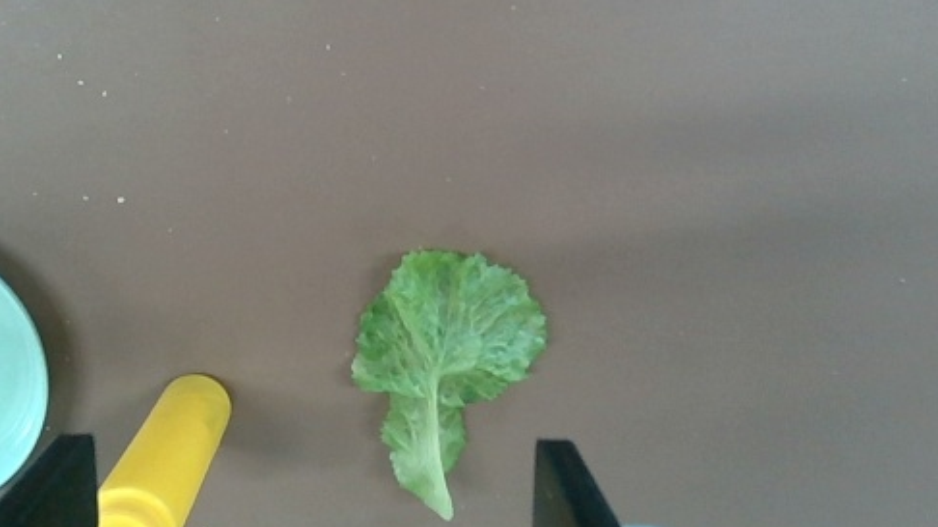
how much do we translate the arm in the plane at right angles to the fingers to target the yellow squeeze bottle
Answer: 10 centimeters to the left; 12 centimeters down
I need the distance from the fingertips to the green lettuce leaf.
Answer: 31 centimeters
